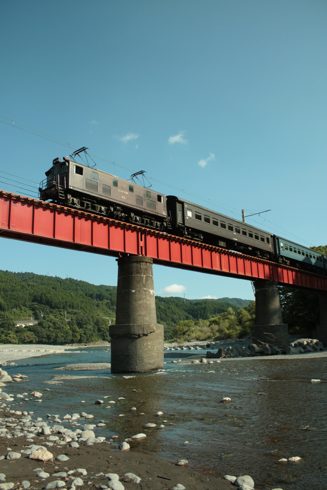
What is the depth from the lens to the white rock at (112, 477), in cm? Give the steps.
Edge pixels: (104, 475), (119, 477)
Physical size parallel to the image plane ≈ 21.0 cm
Size in the image = sqrt((119 - 104)^2 + (477 - 475)^2) = 15 px
Focal length ≈ 330 px
Distance = focal length * physical size / size in the image = 330 * 21.0 / 15 = 462.0 cm
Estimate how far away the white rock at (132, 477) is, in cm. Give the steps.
Edge pixels: (125, 473), (139, 483)
Physical size parallel to the image plane ≈ 24.6 cm
Size in the image = sqrt((139 - 125)^2 + (483 - 473)^2) = 17 px
Distance = focal length * physical size / size in the image = 330 * 24.6 / 17 = 477.5 cm
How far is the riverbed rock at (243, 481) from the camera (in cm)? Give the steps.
Edge pixels: (234, 481), (254, 483)
Physical size parallel to the image plane ≈ 28.0 cm
Size in the image = sqrt((254 - 234)^2 + (483 - 481)^2) = 20 px
Distance = focal length * physical size / size in the image = 330 * 28.0 / 20 = 462.0 cm
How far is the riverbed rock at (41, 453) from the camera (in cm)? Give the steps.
Edge pixels: (29, 454), (53, 459)
Physical size parallel to the image plane ≈ 38.9 cm
Size in the image = sqrt((53 - 29)^2 + (459 - 454)^2) = 25 px
Distance = focal length * physical size / size in the image = 330 * 38.9 / 25 = 513.5 cm
